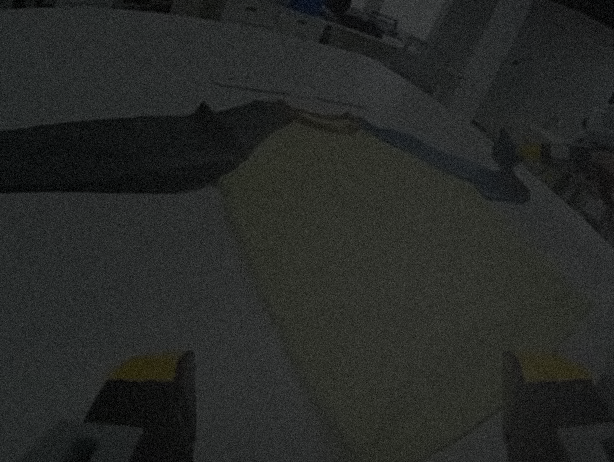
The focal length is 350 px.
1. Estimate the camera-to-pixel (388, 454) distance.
152 mm
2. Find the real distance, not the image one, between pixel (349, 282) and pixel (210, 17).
2642 mm
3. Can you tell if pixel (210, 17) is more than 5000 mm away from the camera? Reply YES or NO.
NO
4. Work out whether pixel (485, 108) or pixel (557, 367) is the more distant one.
pixel (485, 108)
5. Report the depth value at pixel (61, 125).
272 mm
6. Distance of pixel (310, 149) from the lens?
389 mm
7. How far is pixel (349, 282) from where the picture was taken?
246 mm
